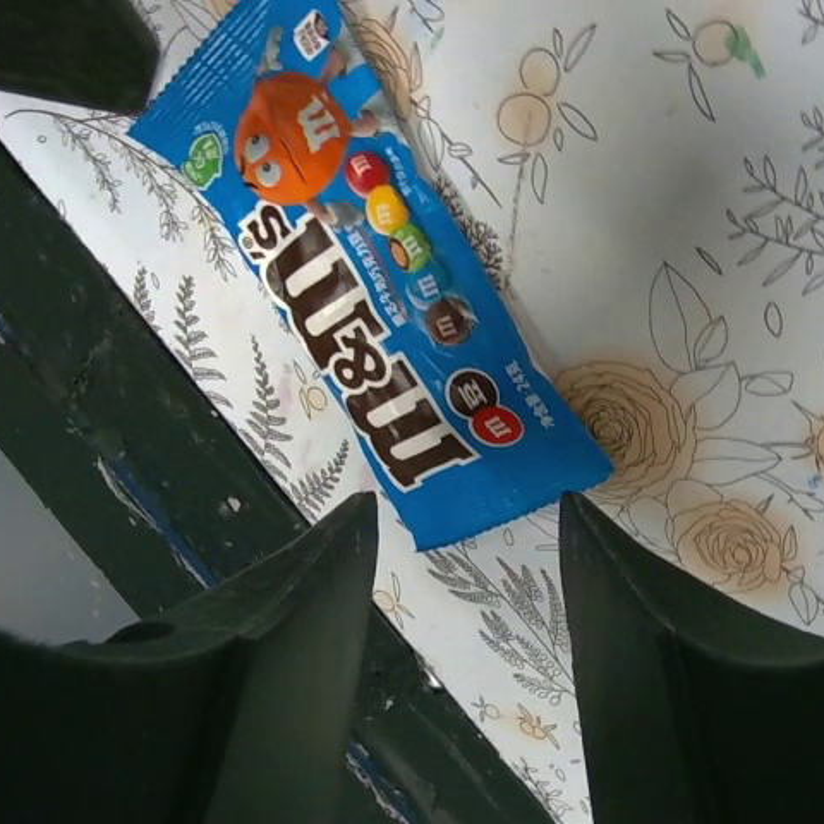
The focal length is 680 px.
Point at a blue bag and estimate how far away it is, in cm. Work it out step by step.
Pixel: (275, 121)
Edges: (212, 32), (504, 522)
Size in pixels = √((504 − 212)² + (522 − 32)²) = 570 px
True size ≈ 14.1 cm
Depth = focal length × true size ÷ size in pixels = 680 × 14.1 ÷ 570 = 16.8 cm
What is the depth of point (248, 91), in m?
0.164
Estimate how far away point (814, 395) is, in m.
0.148
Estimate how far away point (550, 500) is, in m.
0.178
